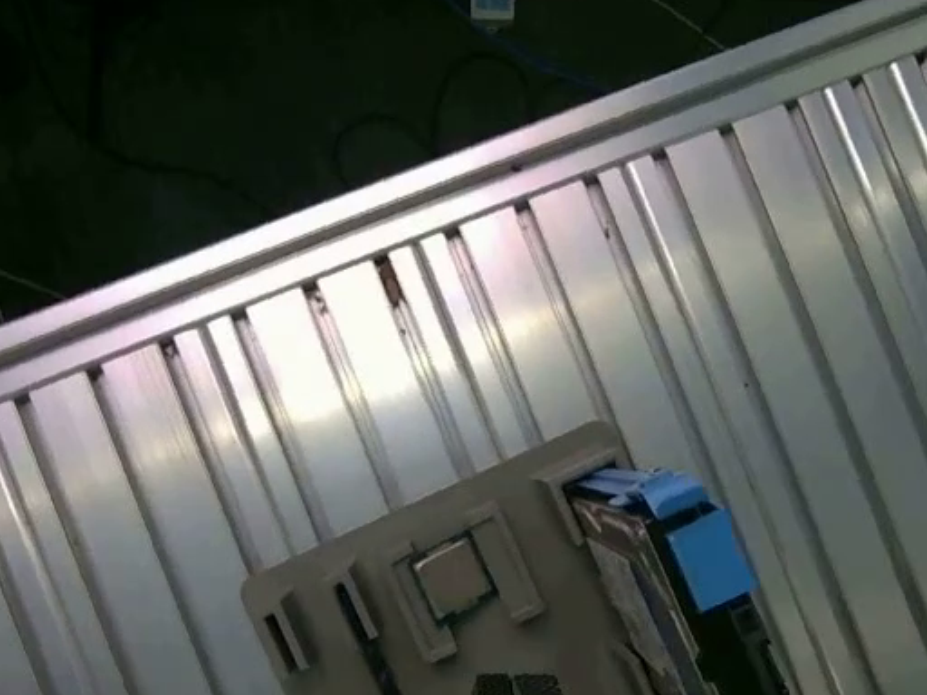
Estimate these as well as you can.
estimated width of the small square chip	3 cm.
farther one between the small square chip and the blue rail	The small square chip.
